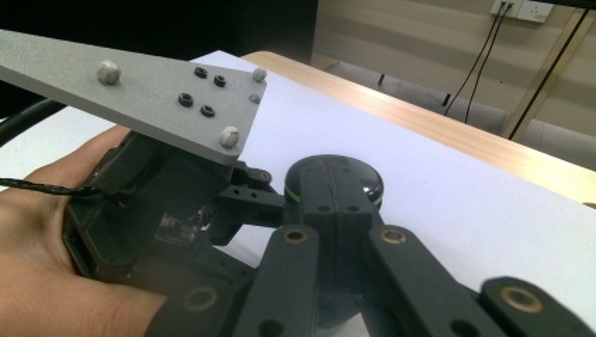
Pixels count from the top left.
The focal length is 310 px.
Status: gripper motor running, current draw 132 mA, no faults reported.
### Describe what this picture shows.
A black mechanical gripper reaches over a white-covered table toward a rounded black object, while a hand holds a dark device with a grey plate on the left.

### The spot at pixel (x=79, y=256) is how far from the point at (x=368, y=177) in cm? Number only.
11.2

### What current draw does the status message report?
The reported current draw is 132 mA.

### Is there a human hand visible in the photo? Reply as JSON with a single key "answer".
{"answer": "yes"}

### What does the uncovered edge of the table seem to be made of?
Light-coloured wood

